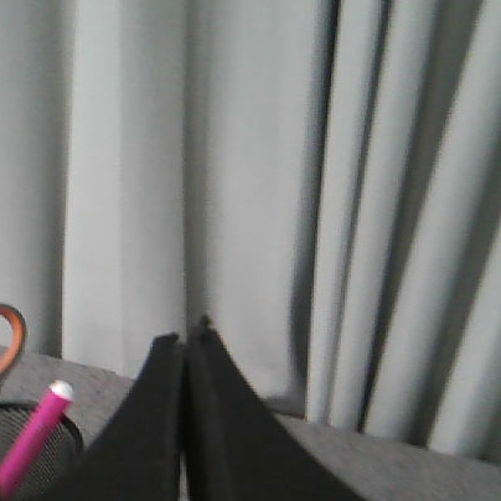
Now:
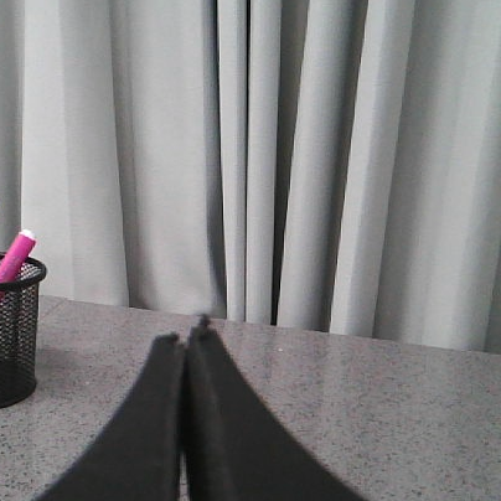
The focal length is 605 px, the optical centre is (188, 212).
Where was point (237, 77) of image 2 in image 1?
[348, 140]
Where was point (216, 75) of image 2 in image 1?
[318, 128]
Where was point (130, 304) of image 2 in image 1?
hidden
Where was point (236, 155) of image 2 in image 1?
[336, 237]
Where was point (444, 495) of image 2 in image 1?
out of view
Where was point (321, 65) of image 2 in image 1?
[469, 130]
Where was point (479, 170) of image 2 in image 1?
out of view
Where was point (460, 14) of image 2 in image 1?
out of view
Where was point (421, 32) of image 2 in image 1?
out of view
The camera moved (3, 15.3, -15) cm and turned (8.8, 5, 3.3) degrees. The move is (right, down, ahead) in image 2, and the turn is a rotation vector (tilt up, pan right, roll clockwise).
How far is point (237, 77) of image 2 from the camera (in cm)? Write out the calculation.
Same point in image 1: (348, 140)
Lens distortion: small
With the camera's turn undone = (348, 140) rotated by (-8.8, -5, -3.3) degrees = (290, 226)
Shift in y = 226 − 77 = 149 px
Pixels from centre = 226 − 212 = 14 px
Depth = (focal length × move down − pixels from centre × move ahead) ÷ shift = (605 × 15.3 − 14 × (-15)) ÷ 149 = (9256.5 − (-210)) ÷ 149 = 9466.5 ÷ 149 = 63.5 cm
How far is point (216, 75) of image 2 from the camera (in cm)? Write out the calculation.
Same point in image 1: (318, 128)
Lens distortion: small
With the camera's turn undone = (318, 128) rotated by (-8.8, -5, -3.3) degrees = (260, 216)
Shift in y = 216 − 75 = 141 px
Pixels from centre = 216 − 212 = 4 px
Depth = (focal length × move down − pixels from centre × move ahead) ÷ shift = (605 × 15.3 − 4 × (-15)) ÷ 141 = (9256.5 − (-60)) ÷ 141 = 9316.5 ÷ 141 = 66.1 cm
